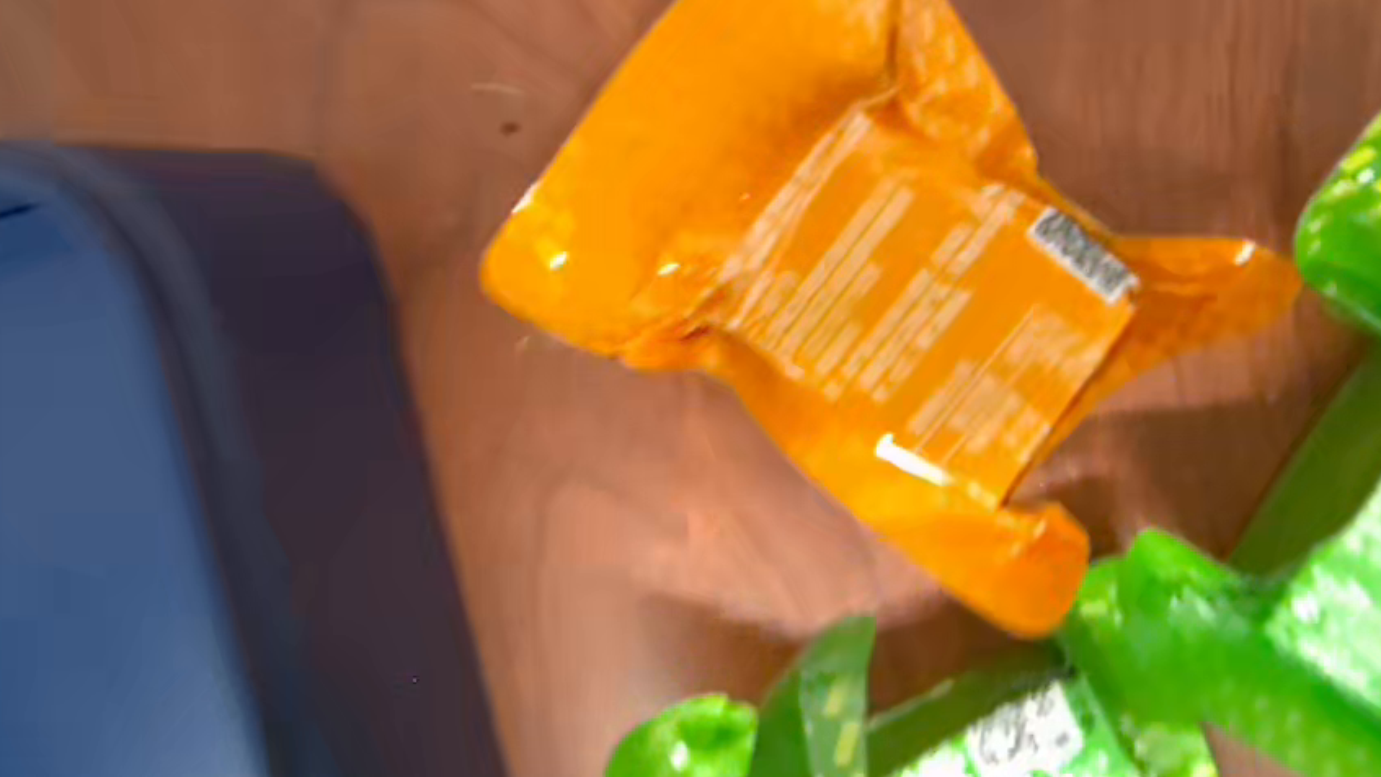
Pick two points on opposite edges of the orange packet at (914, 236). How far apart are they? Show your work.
Physical size ≈ 7.2 cm
Edge pixels: (641, 40), (1119, 384)
Apparent size = √((1119 − 641)² + (384 − 40)²) = 589 px
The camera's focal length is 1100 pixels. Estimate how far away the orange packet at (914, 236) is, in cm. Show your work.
Distance from the camera = focal length × physical size ÷ apparent size = 1100 × 7.2 ÷ 589 = 13.4 cm
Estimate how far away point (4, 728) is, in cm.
18.7
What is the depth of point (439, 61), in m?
0.164
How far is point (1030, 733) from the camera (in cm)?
14.3
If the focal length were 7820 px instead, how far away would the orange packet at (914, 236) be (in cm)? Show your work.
Distance from the camera = focal length × physical size ÷ apparent size = 7820 × 7.2 ÷ 589 = 95.6 cm
